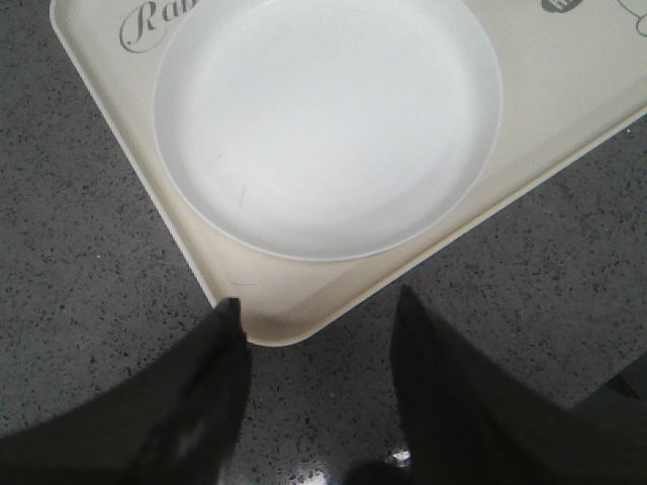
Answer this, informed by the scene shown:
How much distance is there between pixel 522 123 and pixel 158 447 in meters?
0.257

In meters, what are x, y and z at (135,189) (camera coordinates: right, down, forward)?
(-0.105, -0.017, 0.277)

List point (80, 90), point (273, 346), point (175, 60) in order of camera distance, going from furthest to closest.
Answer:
point (80, 90) > point (175, 60) > point (273, 346)

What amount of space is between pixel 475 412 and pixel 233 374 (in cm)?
4.8

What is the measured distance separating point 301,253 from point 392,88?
0.359 ft

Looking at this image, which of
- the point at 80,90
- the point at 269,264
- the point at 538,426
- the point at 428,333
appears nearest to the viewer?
the point at 538,426

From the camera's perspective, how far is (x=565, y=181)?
0.261 metres

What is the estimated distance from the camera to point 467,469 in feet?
0.263

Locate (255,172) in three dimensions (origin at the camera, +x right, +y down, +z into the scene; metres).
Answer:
(-0.038, -0.026, 0.272)

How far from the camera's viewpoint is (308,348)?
0.801 feet

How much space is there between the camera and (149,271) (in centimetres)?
26.2

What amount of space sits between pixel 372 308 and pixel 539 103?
5.74 inches

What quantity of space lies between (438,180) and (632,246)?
10.0cm

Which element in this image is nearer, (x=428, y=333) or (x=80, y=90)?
(x=428, y=333)

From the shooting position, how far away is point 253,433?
0.769ft

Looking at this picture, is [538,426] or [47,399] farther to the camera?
[47,399]

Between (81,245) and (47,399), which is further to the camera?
(81,245)

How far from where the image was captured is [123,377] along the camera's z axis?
246 mm

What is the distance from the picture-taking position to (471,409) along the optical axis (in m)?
0.079

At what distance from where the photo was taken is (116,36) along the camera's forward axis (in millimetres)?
307

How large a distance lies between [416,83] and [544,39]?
0.256 feet

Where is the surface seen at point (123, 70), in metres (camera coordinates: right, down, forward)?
(-0.120, -0.090, 0.299)

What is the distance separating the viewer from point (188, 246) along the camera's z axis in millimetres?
256
